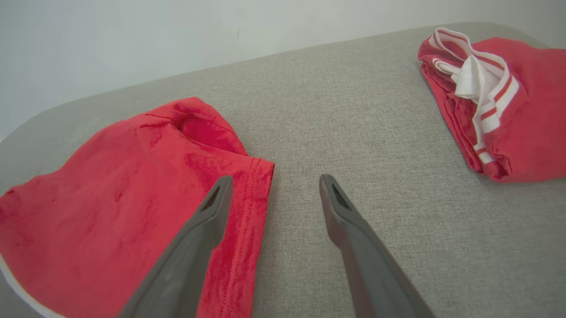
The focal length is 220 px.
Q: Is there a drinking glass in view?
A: No, there isn't.
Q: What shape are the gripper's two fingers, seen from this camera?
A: They are long and narrow, tapering toward blunt tips.
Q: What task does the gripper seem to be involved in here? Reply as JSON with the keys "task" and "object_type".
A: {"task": "folding or handling", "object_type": "clothing or cloth"}
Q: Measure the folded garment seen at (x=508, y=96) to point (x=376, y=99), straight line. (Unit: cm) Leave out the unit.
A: 11.0
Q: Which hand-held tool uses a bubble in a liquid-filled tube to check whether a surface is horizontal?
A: A spirit level
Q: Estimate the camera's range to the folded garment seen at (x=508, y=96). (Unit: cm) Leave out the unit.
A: 14.8
